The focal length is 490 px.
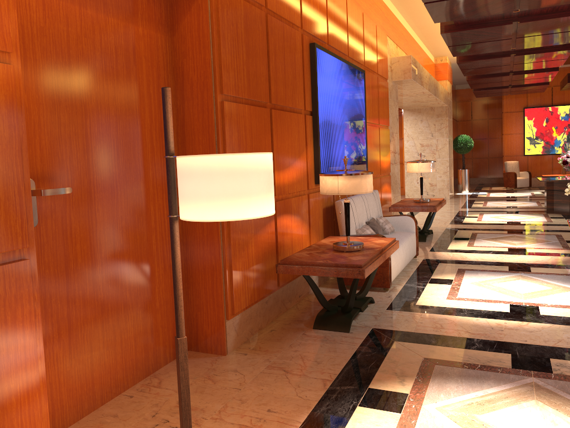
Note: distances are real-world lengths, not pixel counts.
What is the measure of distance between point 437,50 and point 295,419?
12.7 m

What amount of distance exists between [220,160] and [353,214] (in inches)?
164

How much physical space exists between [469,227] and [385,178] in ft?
6.92

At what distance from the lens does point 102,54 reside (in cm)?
295

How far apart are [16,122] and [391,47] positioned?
7.98m

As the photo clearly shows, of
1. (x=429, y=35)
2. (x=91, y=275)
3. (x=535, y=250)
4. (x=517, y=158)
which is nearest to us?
(x=91, y=275)

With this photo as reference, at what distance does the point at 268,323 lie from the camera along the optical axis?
4.23m

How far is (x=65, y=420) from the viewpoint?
2.68 m

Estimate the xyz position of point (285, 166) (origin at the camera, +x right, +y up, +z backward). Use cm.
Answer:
(1, 25, -449)

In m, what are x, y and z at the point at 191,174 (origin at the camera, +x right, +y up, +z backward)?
(-0.27, 0.06, -1.43)

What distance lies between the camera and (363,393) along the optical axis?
294cm

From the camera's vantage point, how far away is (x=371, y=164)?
24.1 feet

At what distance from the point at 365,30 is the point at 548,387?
217 inches

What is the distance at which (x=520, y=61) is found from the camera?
10.7m

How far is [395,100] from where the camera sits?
30.4 feet

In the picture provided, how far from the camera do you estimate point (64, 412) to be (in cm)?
267

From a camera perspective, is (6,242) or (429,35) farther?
(429,35)

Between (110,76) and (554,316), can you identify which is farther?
(554,316)

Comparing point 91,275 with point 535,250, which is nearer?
point 91,275

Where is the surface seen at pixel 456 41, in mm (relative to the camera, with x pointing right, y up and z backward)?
(2941, 2613, -8449)

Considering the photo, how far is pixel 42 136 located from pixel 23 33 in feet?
1.68

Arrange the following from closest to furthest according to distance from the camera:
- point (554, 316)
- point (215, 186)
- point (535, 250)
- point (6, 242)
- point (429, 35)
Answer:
point (215, 186)
point (6, 242)
point (554, 316)
point (535, 250)
point (429, 35)

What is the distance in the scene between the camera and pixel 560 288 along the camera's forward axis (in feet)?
16.1
